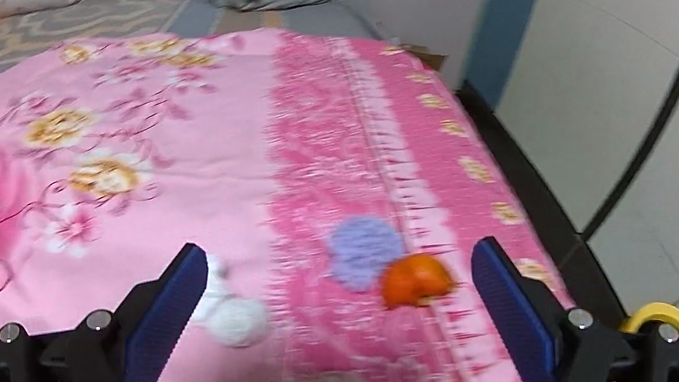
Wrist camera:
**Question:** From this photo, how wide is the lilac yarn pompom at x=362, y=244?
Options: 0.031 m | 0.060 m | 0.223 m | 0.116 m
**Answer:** 0.060 m

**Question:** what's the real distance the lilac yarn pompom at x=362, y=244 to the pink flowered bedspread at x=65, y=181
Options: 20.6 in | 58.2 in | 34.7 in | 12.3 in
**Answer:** 12.3 in

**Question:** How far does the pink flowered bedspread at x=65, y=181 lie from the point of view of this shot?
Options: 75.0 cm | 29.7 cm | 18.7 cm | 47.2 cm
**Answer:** 29.7 cm

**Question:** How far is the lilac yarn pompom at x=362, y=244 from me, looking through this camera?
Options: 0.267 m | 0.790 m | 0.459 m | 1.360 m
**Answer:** 0.267 m

